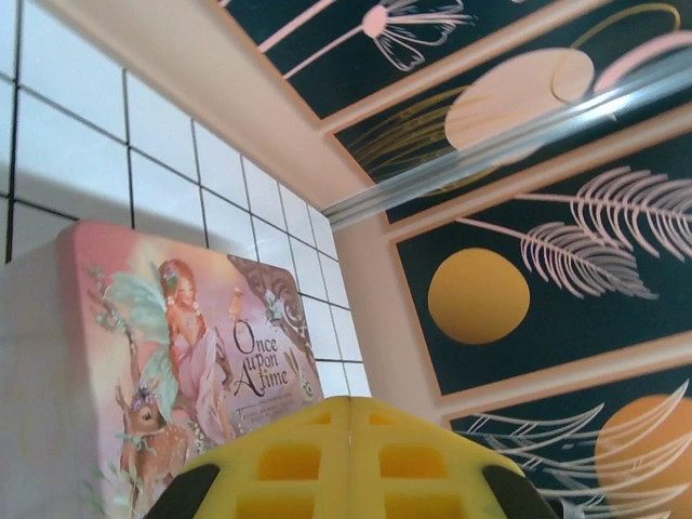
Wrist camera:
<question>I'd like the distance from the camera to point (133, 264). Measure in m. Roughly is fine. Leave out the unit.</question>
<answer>0.25</answer>
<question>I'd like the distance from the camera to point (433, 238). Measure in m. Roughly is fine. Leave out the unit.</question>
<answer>0.84</answer>
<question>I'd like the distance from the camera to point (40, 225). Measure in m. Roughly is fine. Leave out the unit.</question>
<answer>0.30</answer>
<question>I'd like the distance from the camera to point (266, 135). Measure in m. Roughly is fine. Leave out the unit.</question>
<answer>0.66</answer>
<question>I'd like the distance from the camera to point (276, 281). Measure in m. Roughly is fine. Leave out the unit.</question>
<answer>0.41</answer>
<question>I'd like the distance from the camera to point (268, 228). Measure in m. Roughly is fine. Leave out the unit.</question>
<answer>0.62</answer>
